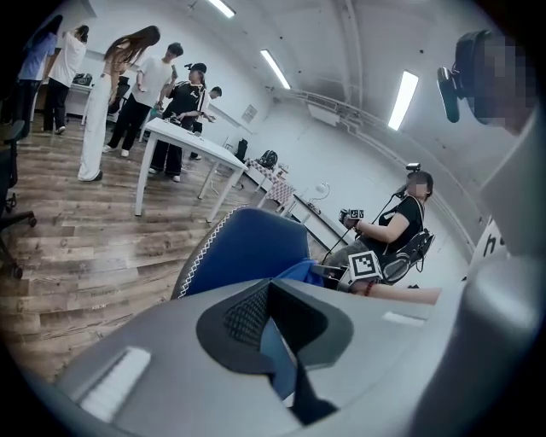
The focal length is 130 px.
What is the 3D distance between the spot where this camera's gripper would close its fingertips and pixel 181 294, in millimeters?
183

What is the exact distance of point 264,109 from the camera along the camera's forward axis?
3.850 metres

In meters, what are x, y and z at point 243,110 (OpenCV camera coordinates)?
(-0.805, -3.414, 3.439)

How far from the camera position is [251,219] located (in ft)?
0.918

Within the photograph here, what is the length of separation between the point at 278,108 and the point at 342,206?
13.147 feet

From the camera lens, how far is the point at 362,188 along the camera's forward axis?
2794 mm

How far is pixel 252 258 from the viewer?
29.1cm

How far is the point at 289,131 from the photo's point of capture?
12.128 ft

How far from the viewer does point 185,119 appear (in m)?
1.221

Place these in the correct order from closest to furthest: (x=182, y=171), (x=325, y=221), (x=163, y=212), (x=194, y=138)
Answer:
(x=194, y=138) < (x=163, y=212) < (x=325, y=221) < (x=182, y=171)

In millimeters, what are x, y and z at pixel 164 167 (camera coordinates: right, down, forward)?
(-1572, -736, 1570)

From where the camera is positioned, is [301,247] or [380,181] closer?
[301,247]

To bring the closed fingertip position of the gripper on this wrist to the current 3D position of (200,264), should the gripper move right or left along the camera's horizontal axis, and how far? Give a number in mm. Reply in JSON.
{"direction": "left", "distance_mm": 128}

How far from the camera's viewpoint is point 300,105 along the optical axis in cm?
345.0

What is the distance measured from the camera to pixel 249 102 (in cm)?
335.4

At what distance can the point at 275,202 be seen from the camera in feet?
12.344

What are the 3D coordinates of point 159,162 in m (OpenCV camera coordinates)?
(-1.551, -0.765, 1.430)

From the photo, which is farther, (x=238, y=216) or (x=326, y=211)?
(x=326, y=211)

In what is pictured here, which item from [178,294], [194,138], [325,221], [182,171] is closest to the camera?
[178,294]

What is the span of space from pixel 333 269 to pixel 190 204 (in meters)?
1.645

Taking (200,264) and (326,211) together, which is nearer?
(200,264)

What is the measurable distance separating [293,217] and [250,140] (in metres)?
3.315

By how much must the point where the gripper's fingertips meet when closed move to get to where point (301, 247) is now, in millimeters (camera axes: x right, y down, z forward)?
(100, 48, 302)

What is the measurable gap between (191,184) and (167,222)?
0.996 m

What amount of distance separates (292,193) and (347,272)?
2808mm

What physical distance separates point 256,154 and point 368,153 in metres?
3.453

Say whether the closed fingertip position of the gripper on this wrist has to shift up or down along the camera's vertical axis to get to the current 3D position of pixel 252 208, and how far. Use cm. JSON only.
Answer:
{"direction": "up", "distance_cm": 7.0}
